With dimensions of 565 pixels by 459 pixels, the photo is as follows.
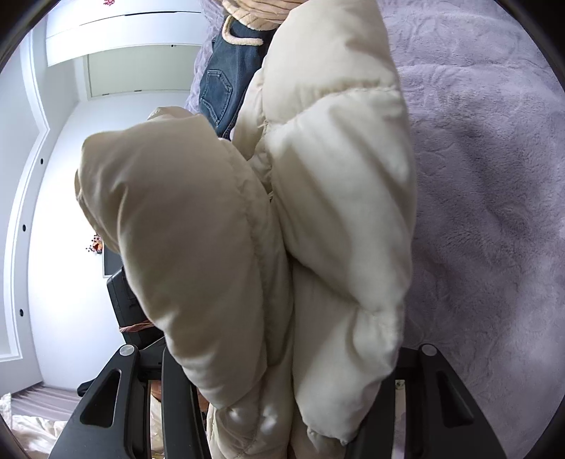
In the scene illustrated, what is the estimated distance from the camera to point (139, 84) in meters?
1.880

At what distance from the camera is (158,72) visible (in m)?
1.821

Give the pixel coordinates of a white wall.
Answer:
(63, 247)

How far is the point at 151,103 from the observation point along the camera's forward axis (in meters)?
2.041
